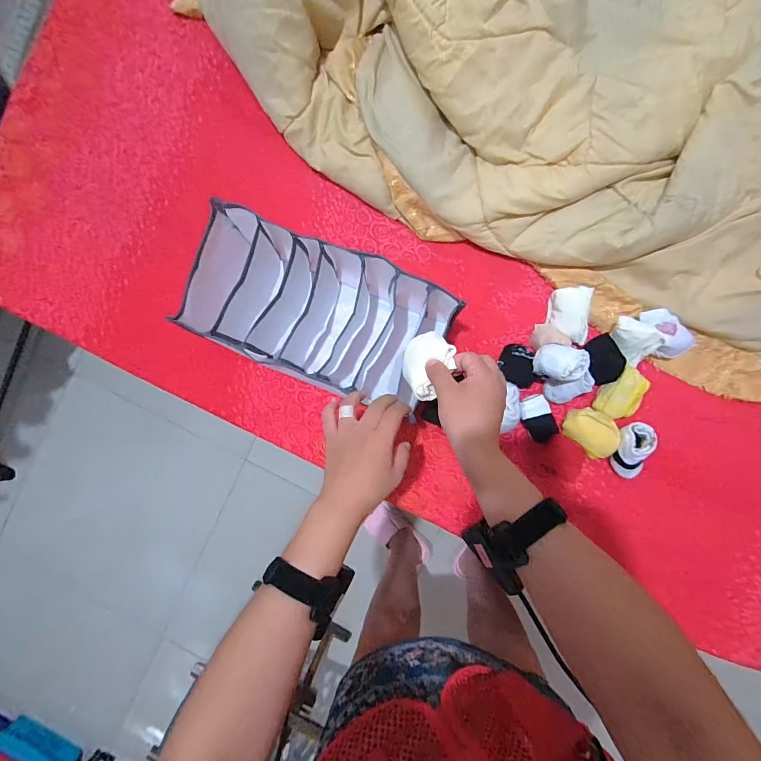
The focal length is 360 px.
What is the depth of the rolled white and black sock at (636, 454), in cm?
51.5
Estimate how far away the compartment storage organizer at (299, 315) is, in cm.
53.7
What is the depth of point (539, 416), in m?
0.51
